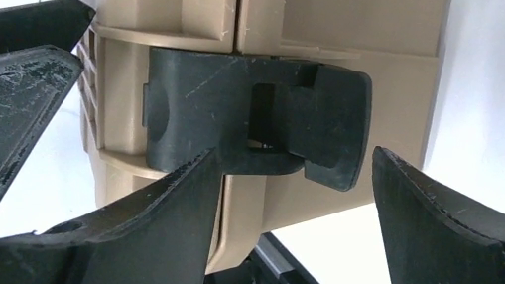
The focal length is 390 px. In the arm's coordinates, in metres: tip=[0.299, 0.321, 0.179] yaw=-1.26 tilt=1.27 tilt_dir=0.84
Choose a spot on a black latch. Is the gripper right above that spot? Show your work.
Black latch: at (277, 115)
Going straight down, the gripper lands at: (332, 155)
Error right in the image ≈ -0.023 m
Error up in the image ≈ 0.018 m
Image right, in the arm's axes = (cos(yaw), sin(yaw)) = (cos(-1.26), sin(-1.26)) = (0.306, -0.952)
Image up, in the arm's axes = (-sin(yaw), cos(yaw)) = (0.952, 0.306)
Move = error right * image right + error up * image up = -0.023 * (0.306, -0.952) + 0.018 * (0.952, 0.306) = (0.010, 0.027) m
Goal = tip + move = (0.299, 0.321) + (0.010, 0.027) = (0.309, 0.348) m
Length of the move = sqrt(0.010^2 + 0.027^2) = 0.029 m
Lined up (within 0.02 m)? 0.029 >= 0.02, so no
